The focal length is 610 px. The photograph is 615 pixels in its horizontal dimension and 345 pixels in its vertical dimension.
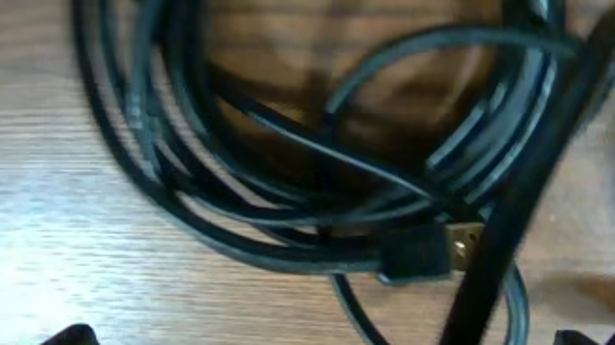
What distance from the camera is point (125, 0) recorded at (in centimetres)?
18.4

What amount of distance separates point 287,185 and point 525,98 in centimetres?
7.4

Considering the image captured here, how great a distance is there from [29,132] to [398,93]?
12.8cm

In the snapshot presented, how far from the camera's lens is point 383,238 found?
0.527 ft

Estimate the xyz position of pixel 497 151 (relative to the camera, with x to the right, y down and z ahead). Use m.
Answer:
(0.053, -0.006, 0.168)

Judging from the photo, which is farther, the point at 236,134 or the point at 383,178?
the point at 236,134

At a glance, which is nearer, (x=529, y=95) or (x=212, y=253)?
(x=529, y=95)

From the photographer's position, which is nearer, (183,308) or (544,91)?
(544,91)

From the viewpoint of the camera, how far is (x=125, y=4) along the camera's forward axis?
18.5cm

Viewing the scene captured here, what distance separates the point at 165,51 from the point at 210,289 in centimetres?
9.0

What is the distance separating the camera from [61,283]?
23.7 cm

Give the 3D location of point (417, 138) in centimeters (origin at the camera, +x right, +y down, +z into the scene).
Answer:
(3.4, -1.0, 18.5)

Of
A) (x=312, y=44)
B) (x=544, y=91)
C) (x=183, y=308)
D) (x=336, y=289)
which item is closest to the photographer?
(x=544, y=91)

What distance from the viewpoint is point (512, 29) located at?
15.3 cm

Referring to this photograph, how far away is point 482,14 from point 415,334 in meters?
0.111

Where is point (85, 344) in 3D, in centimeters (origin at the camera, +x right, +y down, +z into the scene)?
(-3.2, 2.5, 9.0)

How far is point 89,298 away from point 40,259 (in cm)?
2.4

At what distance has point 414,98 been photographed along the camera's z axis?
0.593ft

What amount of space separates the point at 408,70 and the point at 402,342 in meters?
0.097

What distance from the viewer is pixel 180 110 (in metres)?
0.184

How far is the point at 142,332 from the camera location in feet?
0.781

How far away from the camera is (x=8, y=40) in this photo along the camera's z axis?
201 mm

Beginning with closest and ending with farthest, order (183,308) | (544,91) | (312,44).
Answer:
(544,91), (312,44), (183,308)
